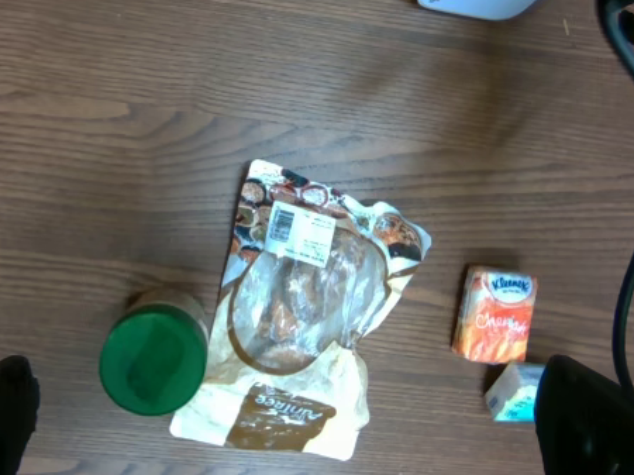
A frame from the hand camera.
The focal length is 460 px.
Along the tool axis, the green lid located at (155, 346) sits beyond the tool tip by 148 mm.
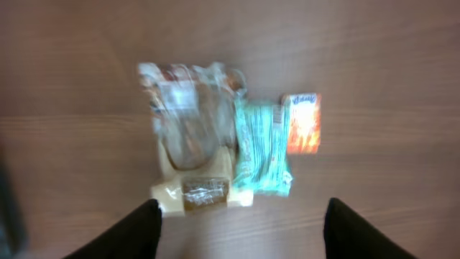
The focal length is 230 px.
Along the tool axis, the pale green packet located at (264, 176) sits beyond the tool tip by 182 mm.
